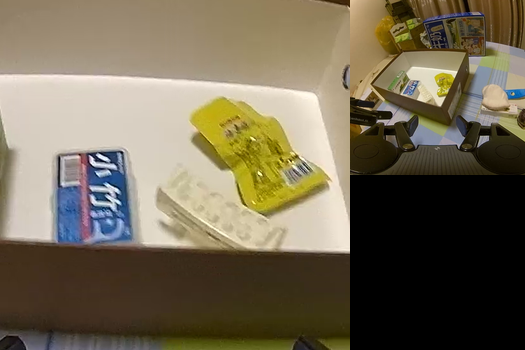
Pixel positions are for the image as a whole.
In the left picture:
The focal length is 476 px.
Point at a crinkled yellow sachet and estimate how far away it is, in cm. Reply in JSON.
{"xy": [258, 155], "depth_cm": 36.5}
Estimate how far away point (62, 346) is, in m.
0.29
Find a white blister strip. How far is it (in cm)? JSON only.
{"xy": [216, 211], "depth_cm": 30.3}
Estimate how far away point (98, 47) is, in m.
0.40
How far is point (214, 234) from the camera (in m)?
0.30
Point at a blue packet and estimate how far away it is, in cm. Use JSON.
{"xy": [94, 197], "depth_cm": 31.5}
